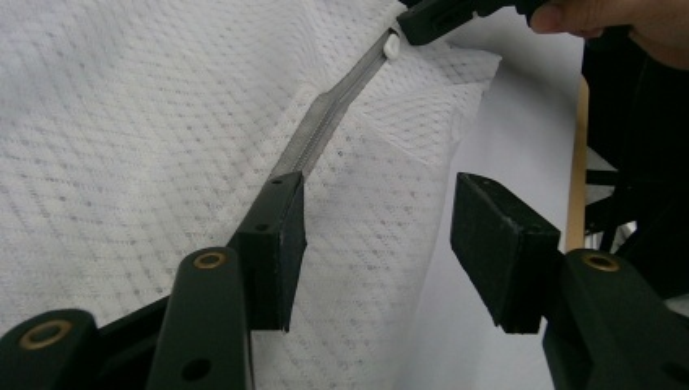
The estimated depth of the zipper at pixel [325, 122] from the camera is seventeen centimetres.
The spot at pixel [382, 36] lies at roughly twenty-two centimetres from the camera.
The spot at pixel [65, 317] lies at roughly six centimetres from the camera.
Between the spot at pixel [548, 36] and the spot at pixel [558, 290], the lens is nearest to the spot at pixel [558, 290].
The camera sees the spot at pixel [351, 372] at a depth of thirteen centimetres.
